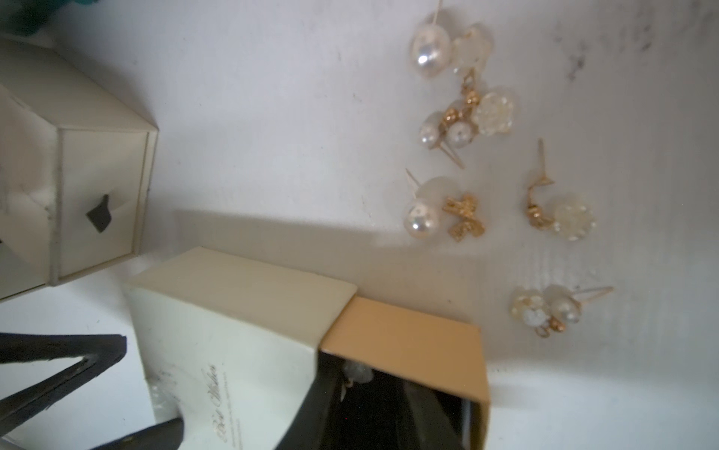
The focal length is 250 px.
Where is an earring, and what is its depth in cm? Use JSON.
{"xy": [545, 311], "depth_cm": 8.9}
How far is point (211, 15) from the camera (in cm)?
9.9
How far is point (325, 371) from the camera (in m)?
0.080
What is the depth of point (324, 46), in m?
0.089
